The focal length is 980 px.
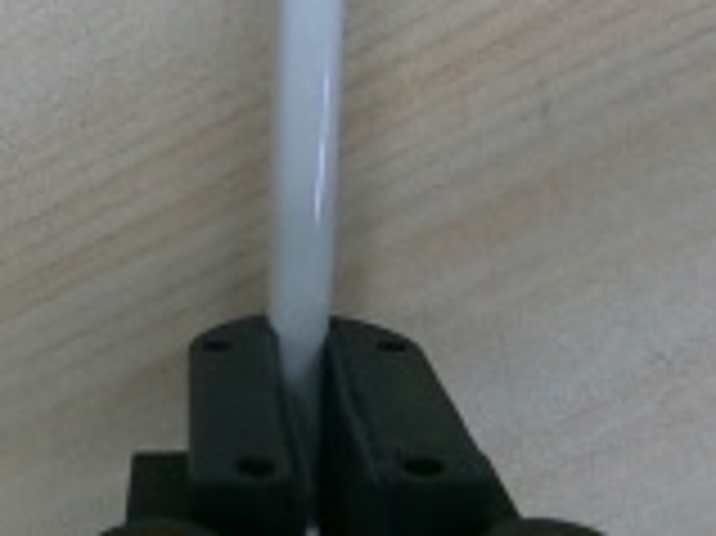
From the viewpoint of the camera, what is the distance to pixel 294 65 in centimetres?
10.5

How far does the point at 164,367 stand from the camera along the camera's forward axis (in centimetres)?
11.2

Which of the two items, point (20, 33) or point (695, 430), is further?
point (695, 430)

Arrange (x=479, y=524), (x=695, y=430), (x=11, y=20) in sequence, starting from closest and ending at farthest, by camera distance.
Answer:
(x=479, y=524)
(x=11, y=20)
(x=695, y=430)

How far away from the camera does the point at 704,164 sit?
0.116 metres

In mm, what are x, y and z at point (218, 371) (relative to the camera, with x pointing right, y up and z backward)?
(-13, -9, -87)

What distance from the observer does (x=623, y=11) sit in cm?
11.1

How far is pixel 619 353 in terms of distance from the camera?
0.120m

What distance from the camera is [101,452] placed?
0.113m

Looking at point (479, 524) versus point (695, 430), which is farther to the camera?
point (695, 430)

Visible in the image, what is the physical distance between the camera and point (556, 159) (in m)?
0.113

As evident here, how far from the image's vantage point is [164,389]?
0.112 metres

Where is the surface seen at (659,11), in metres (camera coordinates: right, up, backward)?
(0.031, 0.027, -0.112)

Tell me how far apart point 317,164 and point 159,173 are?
0.017 meters

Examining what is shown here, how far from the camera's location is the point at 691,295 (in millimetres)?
119

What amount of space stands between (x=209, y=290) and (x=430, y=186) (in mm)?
27

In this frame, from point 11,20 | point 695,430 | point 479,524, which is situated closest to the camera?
point 479,524

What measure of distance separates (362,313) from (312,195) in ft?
0.046

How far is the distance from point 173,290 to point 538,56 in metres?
0.047

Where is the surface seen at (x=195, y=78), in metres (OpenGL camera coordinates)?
(-0.018, 0.020, -0.105)

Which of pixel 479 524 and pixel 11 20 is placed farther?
pixel 11 20

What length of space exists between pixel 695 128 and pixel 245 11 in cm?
5.1

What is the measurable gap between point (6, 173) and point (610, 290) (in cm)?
7.0
